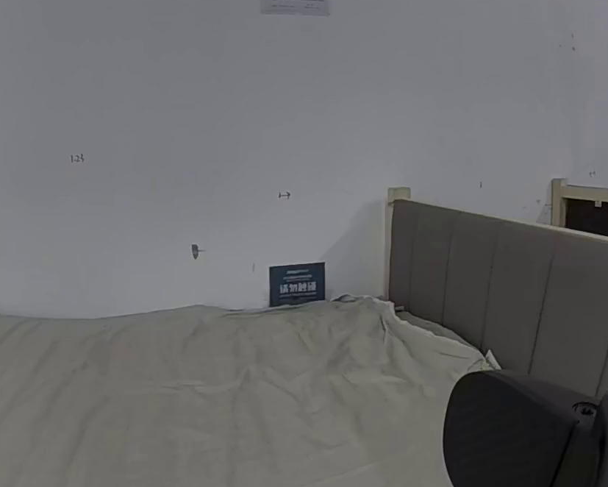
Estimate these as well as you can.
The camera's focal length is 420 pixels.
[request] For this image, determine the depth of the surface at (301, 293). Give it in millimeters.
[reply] Estimated at 1307mm.
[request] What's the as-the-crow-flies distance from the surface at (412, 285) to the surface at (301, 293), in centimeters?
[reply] About 35.5cm apart.
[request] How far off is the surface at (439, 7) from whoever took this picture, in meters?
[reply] Close to 1.269m.
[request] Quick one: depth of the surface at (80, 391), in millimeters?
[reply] It's about 693mm away.
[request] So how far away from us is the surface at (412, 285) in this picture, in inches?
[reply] Approximately 43.9in.
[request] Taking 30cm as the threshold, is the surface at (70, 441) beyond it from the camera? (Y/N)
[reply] Y
